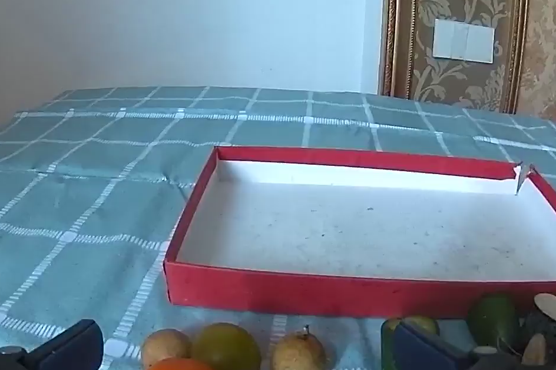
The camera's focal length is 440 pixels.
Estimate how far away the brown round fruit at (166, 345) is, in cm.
22.4
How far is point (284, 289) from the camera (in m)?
0.249
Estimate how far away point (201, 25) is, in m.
0.896
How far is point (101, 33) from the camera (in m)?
0.876
